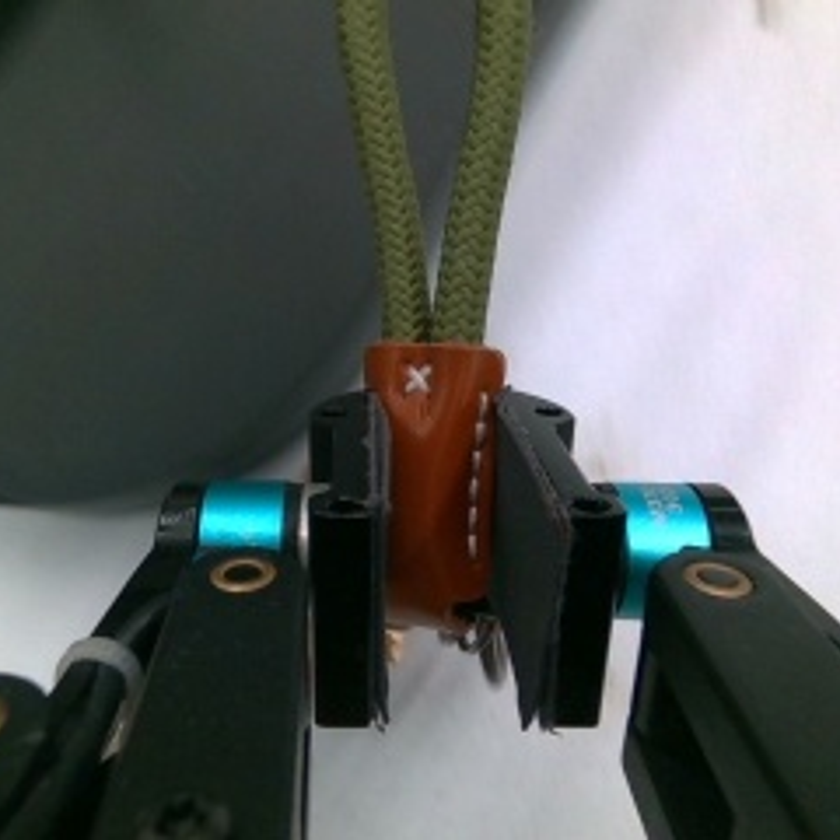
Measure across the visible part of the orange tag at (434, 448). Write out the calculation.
Real size ≈ 3.5 cm
Edge pixels: (434, 344), (434, 624)
Size in the image = 624 - 344 = 280 px
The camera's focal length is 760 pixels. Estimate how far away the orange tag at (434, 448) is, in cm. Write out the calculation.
Depth = focal length × real size / size in the image = 760 × 3.5 / 280 = 9.5 cm
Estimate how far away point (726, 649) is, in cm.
6.1
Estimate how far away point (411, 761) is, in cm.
16.4
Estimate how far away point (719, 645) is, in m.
0.062
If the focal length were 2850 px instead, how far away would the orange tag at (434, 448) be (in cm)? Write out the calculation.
Depth = focal length × real size / size in the image = 2850 × 3.5 / 280 = 35.6 cm
